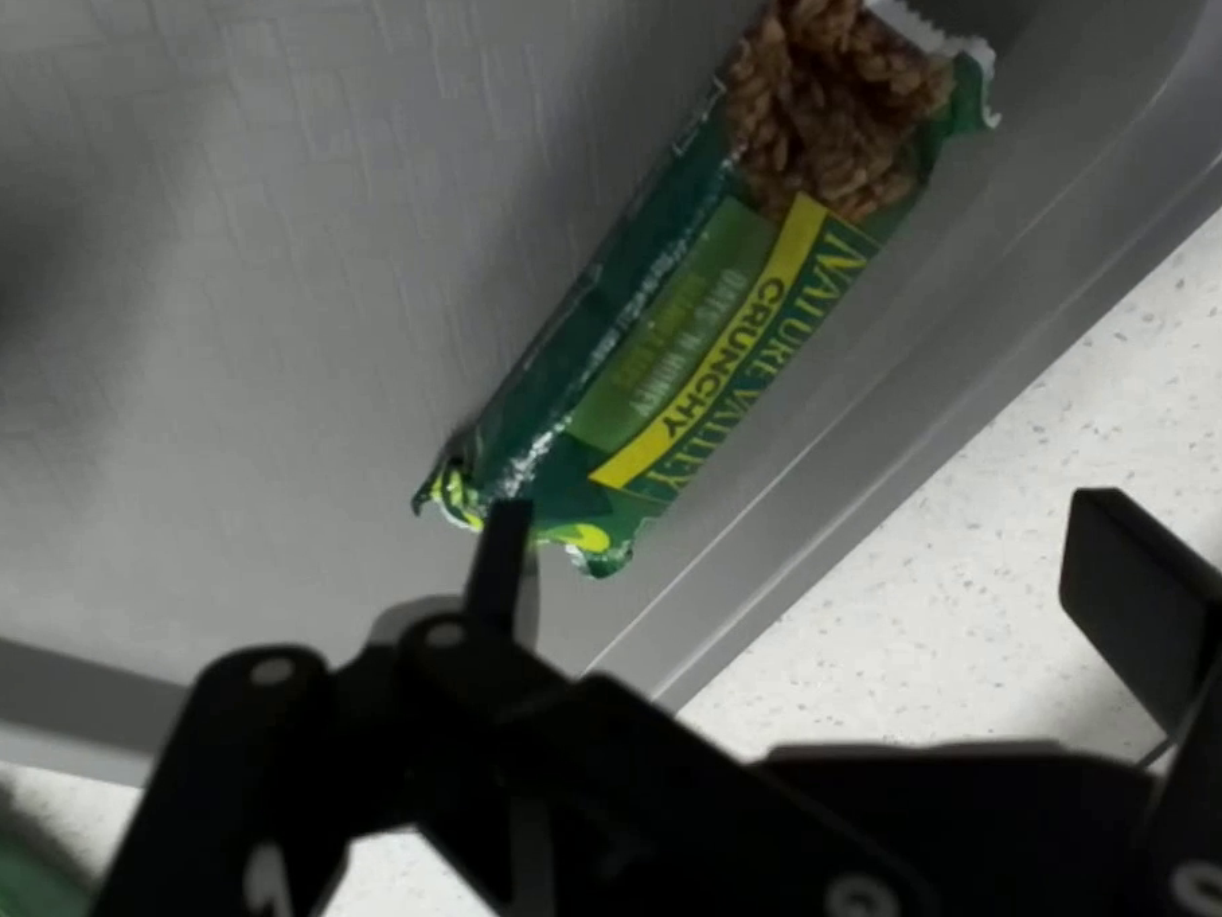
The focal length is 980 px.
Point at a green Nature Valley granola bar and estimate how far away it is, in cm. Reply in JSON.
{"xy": [772, 206], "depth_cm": 16.6}
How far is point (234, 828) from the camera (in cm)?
8.2
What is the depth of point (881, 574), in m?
0.276
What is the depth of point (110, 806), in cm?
26.0
